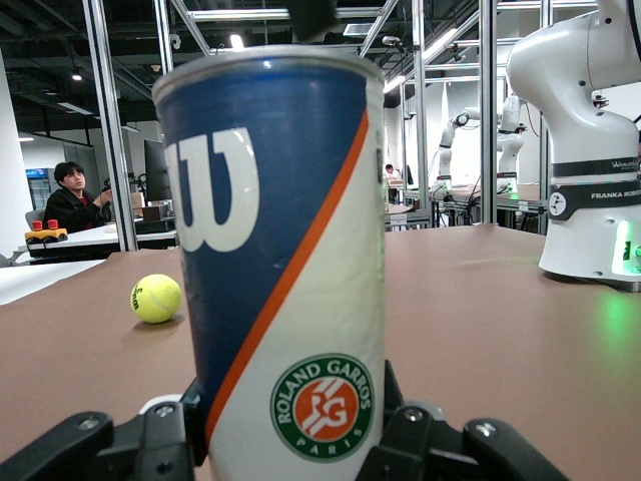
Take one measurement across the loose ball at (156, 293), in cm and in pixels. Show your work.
Real span ≈ 6.9 cm
Endpoints: (156, 274), (156, 323)
Span in pixels = 323 - 274 = 49 px
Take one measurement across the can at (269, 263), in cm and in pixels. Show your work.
Real span ≈ 5.9 cm
Endpoints: (182, 264), (384, 262)
Span in pixels = √((384 - 182)² + (264 - 262)²) = 202 px
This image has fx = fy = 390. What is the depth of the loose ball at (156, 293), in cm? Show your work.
Depth = focal length × real span / span in pixels = 390 × 6.9 / 49 = 54.9 cm
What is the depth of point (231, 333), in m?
0.10
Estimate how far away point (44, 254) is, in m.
1.66
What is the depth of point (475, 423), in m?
0.11
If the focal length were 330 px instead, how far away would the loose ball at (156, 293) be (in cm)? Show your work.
Depth = focal length × real span / span in pixels = 330 × 6.9 / 49 = 46.5 cm
